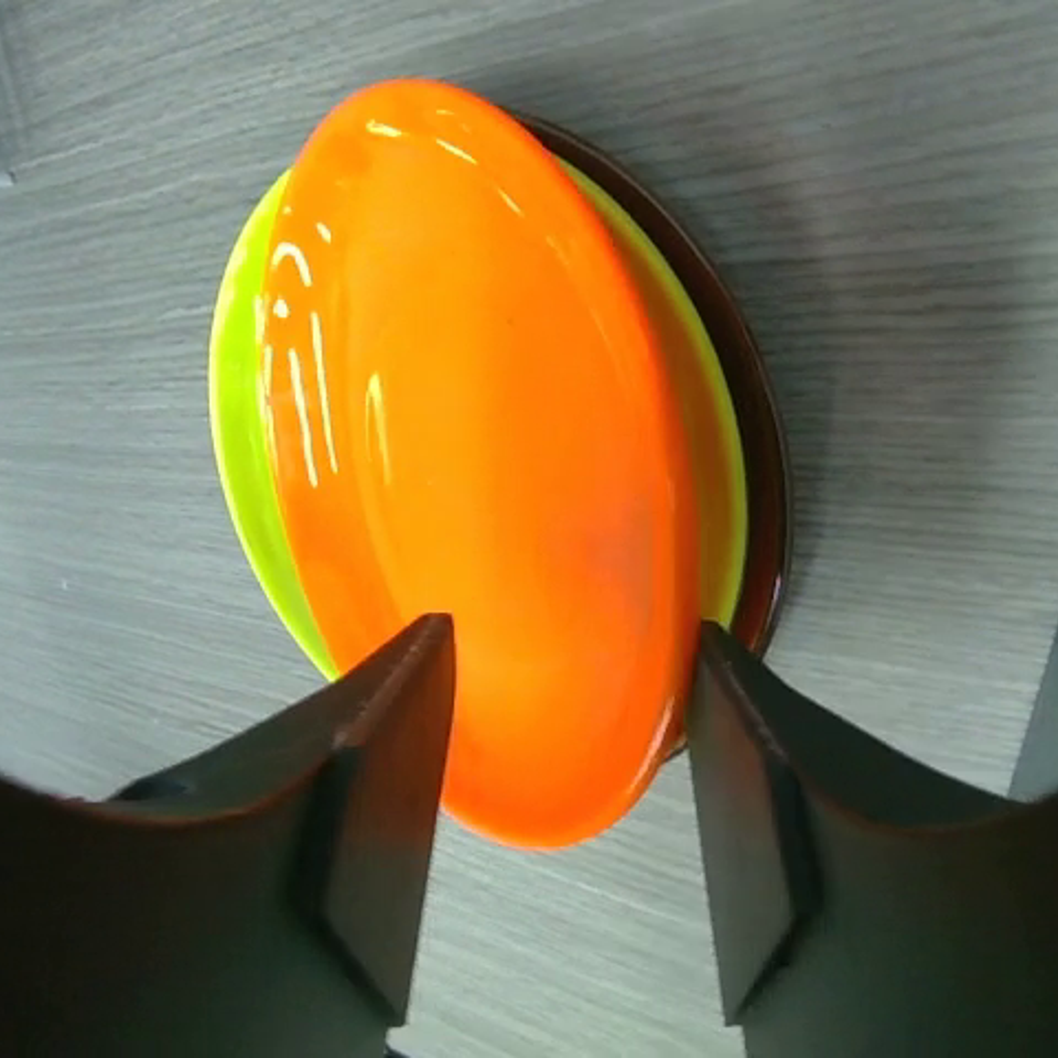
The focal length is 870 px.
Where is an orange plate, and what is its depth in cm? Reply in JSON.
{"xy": [481, 461], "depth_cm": 18.4}
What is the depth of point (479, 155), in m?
0.145
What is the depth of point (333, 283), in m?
0.184
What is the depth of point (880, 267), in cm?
15.6
